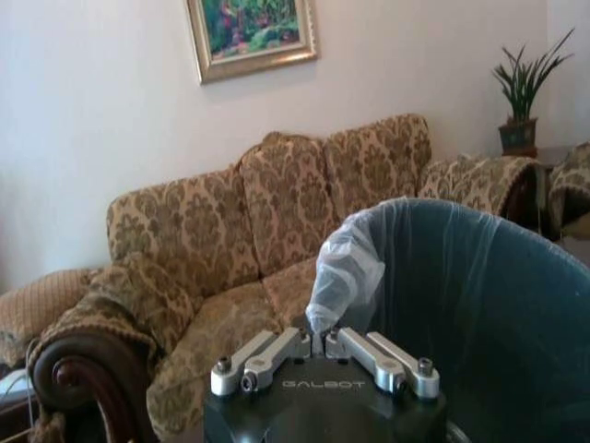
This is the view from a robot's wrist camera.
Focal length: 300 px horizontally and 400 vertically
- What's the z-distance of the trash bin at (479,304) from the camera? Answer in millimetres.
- ~298 mm.
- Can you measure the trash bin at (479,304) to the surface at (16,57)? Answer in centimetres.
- ~230.7 cm.
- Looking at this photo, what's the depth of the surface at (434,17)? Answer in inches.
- ~91.8 in.
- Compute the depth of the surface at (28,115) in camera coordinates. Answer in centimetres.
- ~166.4 cm.
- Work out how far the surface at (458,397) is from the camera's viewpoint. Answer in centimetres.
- ~31.0 cm.
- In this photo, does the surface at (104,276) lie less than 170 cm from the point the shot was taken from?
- Yep.
